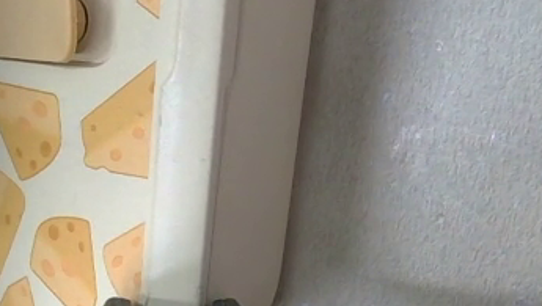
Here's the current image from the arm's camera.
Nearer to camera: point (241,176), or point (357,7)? Point (241,176).
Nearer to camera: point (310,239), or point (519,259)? Point (519,259).
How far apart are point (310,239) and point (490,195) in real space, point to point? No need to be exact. 2 in.
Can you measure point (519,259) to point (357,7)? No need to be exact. 3 in.
